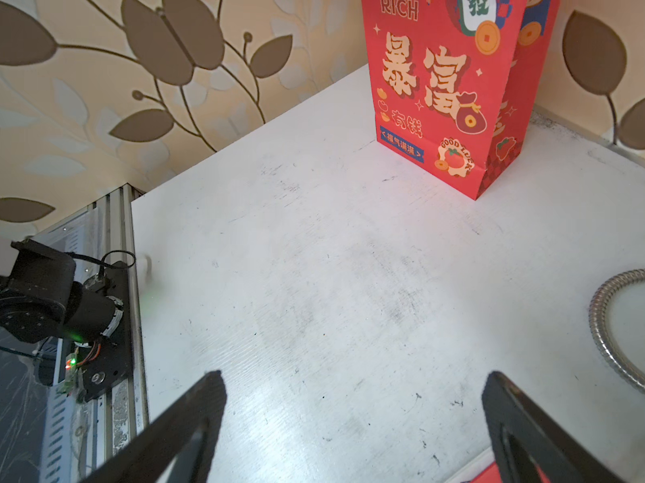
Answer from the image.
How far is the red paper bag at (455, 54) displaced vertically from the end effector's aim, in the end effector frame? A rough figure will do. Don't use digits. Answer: Up twelve centimetres
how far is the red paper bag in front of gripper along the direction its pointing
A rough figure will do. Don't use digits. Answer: Twenty-seven centimetres
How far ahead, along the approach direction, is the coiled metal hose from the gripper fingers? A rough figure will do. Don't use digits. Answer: Eighteen centimetres
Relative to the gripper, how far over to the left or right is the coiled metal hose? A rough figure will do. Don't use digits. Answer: Right twenty-nine centimetres
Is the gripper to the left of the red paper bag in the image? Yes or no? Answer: Yes
